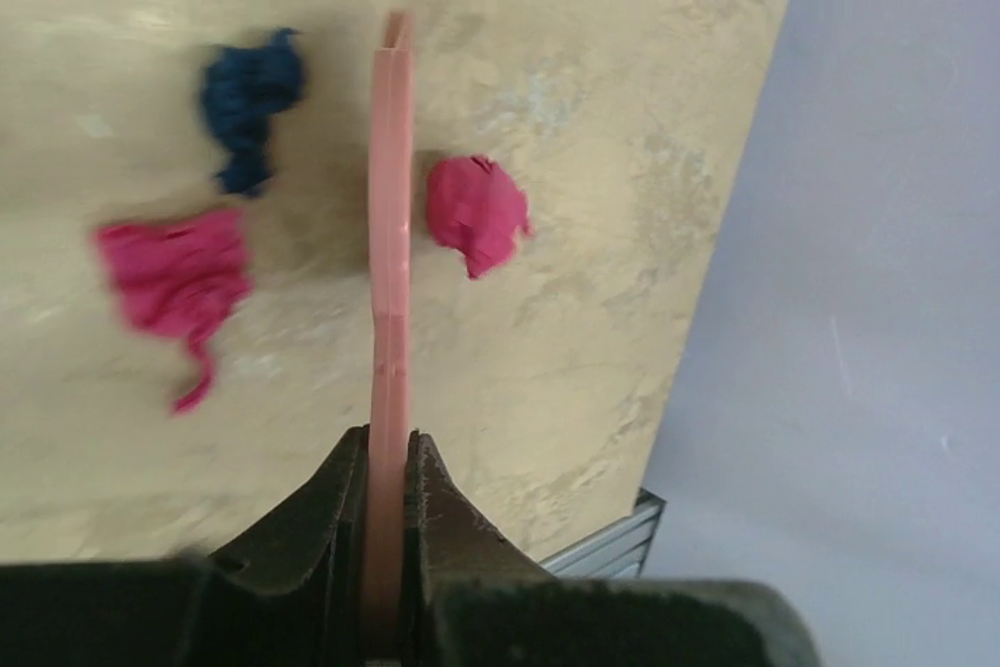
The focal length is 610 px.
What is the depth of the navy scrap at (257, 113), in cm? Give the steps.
True span ~ 4.4 cm
Edges: (242, 48), (271, 172)
Span in pixels = sqrt((271 - 242)**2 + (172 - 48)**2) = 127 px
Distance from the camera = focal length * true span / span in pixels = 610 * 4.4 / 127 = 21.1 cm
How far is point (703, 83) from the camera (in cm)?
37.6
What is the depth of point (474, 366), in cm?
35.0
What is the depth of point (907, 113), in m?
0.38
